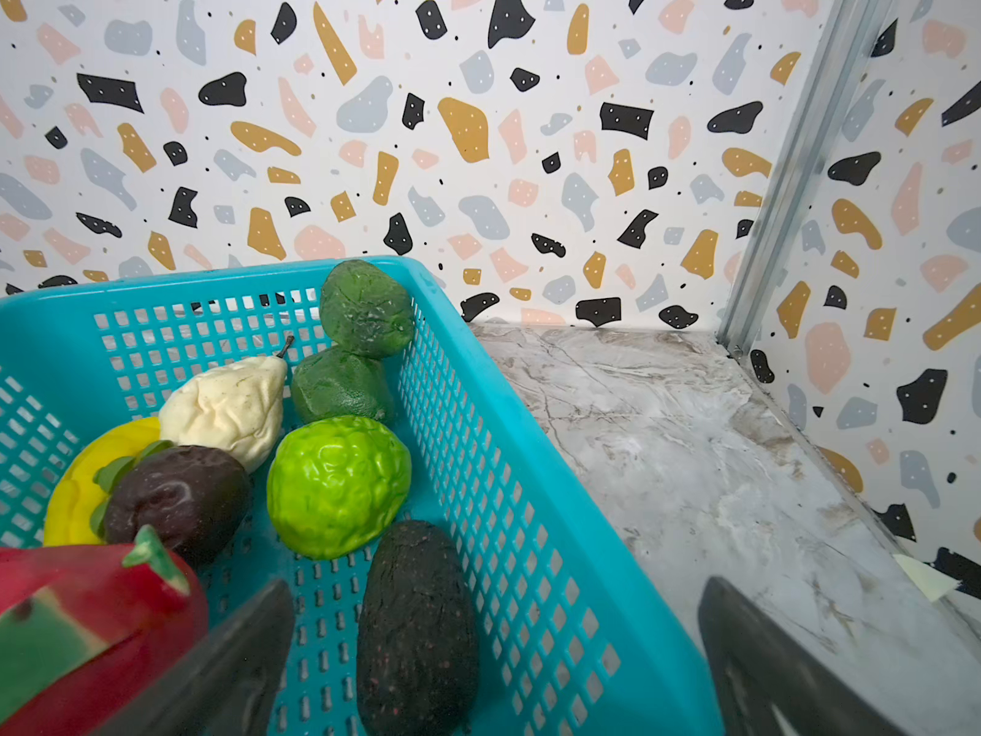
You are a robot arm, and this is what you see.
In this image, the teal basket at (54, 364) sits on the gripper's left.
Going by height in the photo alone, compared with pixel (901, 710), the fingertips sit higher.
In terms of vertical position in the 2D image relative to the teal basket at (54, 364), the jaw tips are further down.
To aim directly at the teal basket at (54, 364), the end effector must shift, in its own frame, down.
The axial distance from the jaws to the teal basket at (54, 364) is 0.166 meters.
